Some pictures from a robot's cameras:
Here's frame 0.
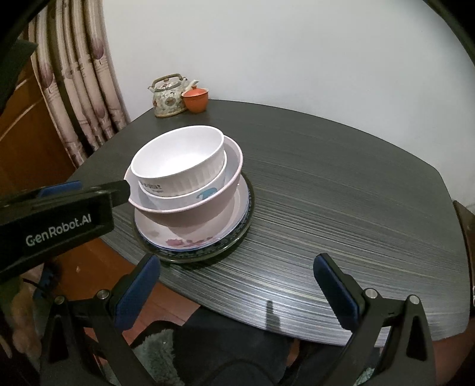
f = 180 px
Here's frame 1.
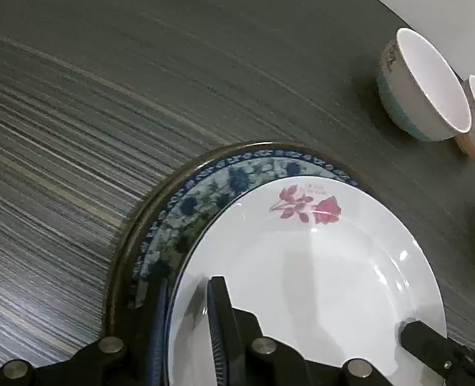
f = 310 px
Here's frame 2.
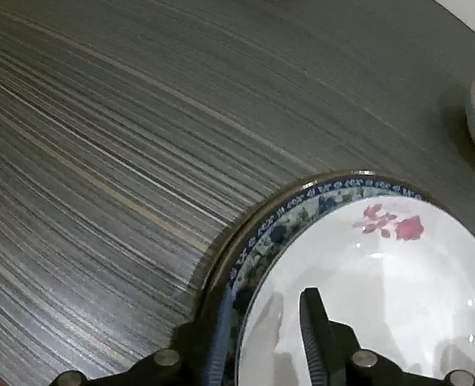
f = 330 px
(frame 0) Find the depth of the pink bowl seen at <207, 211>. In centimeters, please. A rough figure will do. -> The camera is 17 cm from the pink bowl seen at <207, 211>.
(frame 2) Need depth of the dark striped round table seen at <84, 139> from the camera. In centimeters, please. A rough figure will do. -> I'd estimate 18 cm.
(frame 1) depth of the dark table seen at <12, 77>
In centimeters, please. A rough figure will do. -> Approximately 15 cm.
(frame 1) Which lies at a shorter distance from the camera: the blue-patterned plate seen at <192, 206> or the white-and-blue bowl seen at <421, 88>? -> Looks like the blue-patterned plate.
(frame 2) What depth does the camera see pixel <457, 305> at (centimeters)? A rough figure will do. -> Approximately 14 cm.
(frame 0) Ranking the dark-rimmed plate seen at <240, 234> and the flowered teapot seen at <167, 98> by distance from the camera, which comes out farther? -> The flowered teapot is the more distant one.
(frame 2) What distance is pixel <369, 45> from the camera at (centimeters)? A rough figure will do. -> About 25 cm.
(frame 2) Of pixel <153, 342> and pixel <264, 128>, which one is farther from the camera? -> That's pixel <264, 128>.
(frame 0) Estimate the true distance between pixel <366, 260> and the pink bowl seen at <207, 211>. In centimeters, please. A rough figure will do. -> It comes to 22 cm.
